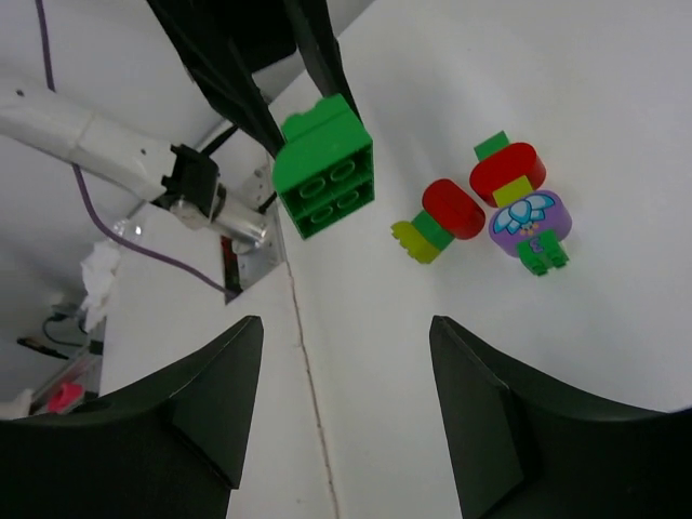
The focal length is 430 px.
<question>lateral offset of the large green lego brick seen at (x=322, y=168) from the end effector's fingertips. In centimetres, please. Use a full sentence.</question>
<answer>Lining my fingers up with the large green lego brick seen at (x=322, y=168) takes a sideways move of 1 centimeter left.</answer>
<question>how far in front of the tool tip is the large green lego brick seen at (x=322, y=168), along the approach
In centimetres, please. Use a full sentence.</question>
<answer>The forward distance from the fingertips along the gripper's axis to the large green lego brick seen at (x=322, y=168) is 7 centimeters.</answer>
